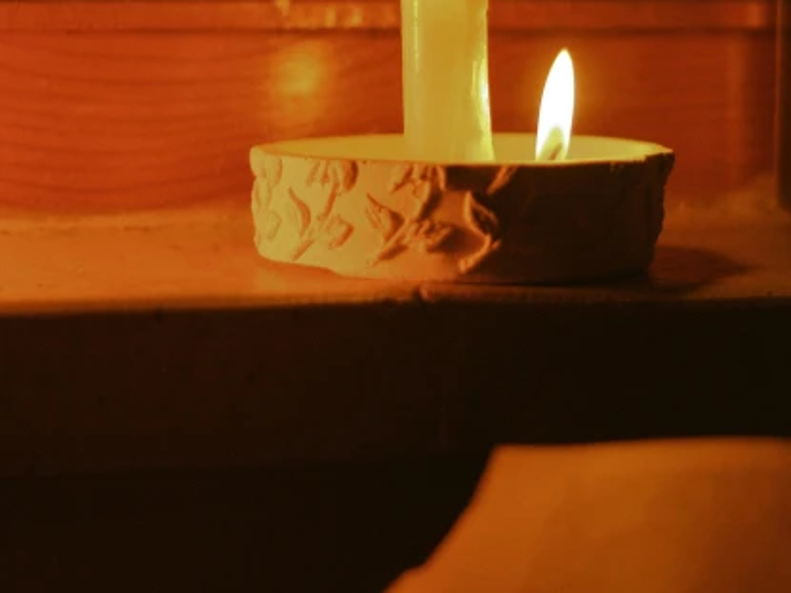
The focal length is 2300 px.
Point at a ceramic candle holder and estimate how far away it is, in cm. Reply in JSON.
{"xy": [458, 210], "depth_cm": 55.4}
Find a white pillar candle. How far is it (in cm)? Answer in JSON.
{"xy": [446, 21], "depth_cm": 58.8}
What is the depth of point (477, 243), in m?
0.557
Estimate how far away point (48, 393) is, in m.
0.541
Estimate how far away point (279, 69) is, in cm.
67.1
